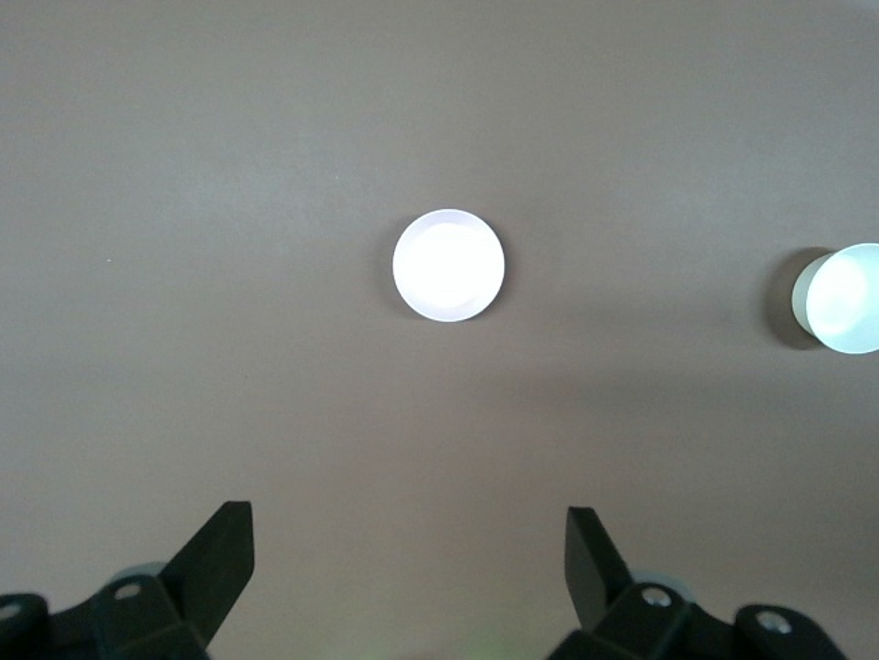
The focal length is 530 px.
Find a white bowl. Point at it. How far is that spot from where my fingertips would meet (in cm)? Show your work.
Where the fingertips would meet: at (410, 537), depth ~ 16.4 cm
White bowl: at (841, 299), depth ~ 59.5 cm
Ahead = object depth - fingertip depth = 59.5 - 16.4 = 43.1 cm
Right of the fingertips ~ 45.9 cm
Down from the fingertips ~ -10.4 cm
Straight-line distance = sqrt(ahead**2 + right**2 + down**2) = sqrt(43.1**2 + 45.9**2 + (-10.4)**2) = 63.8 cm
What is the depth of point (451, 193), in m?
0.601
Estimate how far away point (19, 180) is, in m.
0.605
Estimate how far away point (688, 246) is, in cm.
60.3
